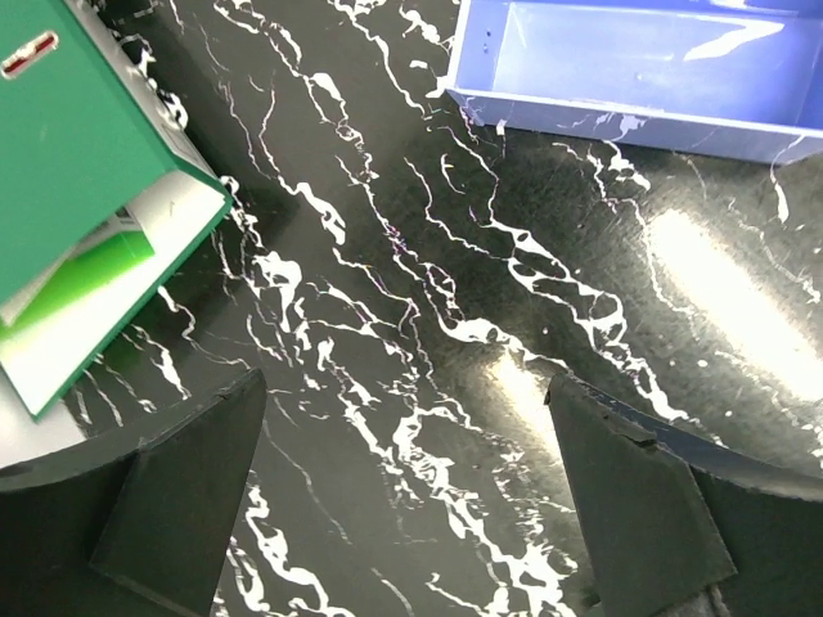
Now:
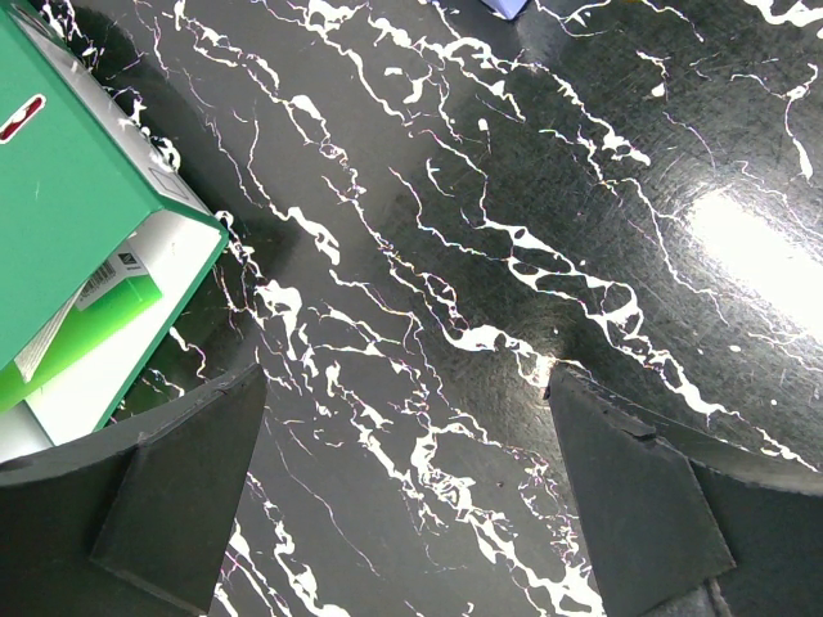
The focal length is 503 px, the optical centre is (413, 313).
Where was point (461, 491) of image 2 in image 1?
[438, 470]
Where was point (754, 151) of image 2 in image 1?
[741, 190]
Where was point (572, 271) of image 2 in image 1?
[567, 278]
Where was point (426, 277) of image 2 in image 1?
[428, 266]
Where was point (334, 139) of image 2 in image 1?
[352, 122]
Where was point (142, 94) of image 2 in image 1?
[151, 45]
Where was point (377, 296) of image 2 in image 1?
[378, 279]
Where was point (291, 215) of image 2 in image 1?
[299, 190]
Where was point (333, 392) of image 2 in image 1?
[324, 367]
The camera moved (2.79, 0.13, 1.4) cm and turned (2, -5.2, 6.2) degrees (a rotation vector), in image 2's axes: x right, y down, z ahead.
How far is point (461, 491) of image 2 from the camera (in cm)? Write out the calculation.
Same point in image 1: (438, 470)
Lens distortion: small
Without the rotation = (438, 470) rotated by (-2, 5.2, -6.2) degrees = (503, 485)
Parallax in x = 503 - 461 = 42 px
Pixels from centre = 503 - 413 = 90 px
Depth = (focal length * move right - pixels from centre * move ahead) / parallax = (503 * 2.79 - 90 * 1.4) / 42 = (1403.37 - 126) / 42 = 1277.37 / 42 = 30.4 cm
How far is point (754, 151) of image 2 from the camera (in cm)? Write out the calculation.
Same point in image 1: (741, 190)
Lens distortion: small
Without the rotation = (741, 190) rotated by (-2, 5.2, -6.2) degrees = (791, 162)
Parallax in x = 791 - 754 = 37 px
Pixels from centre = 791 - 413 = 378 px
Depth = (focal length * move right - pixels from centre * move ahead) / parallax = (503 * 2.79 - 378 * 1.4) / 37 = (1403.37 - 529.2) / 37 = 874.17 / 37 = 23.6 cm
